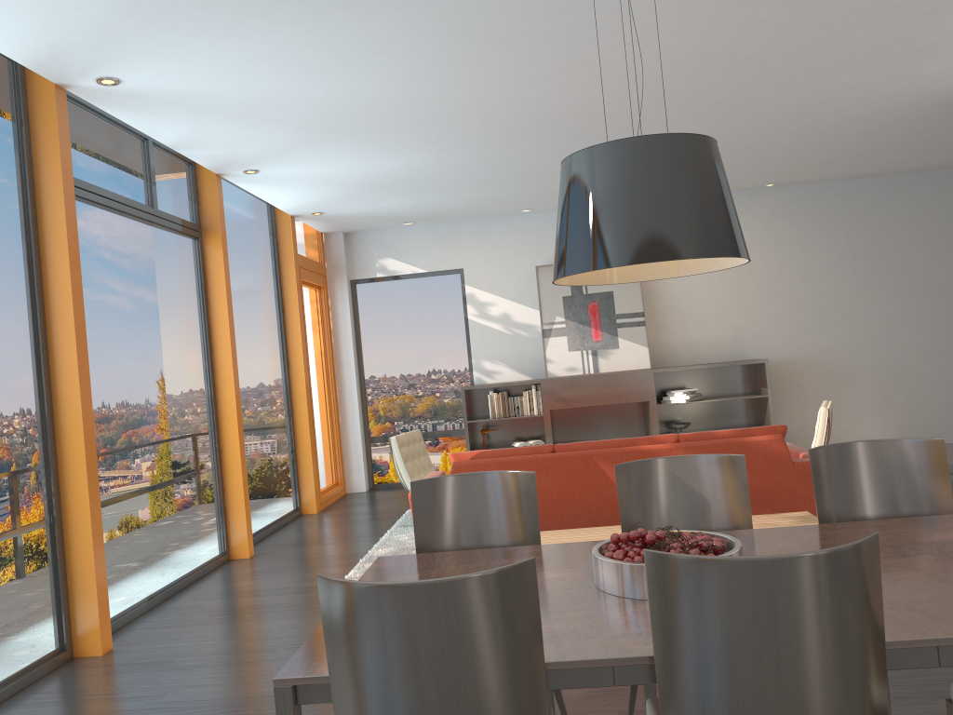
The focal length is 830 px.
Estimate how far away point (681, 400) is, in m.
9.255
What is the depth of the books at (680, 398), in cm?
927.5
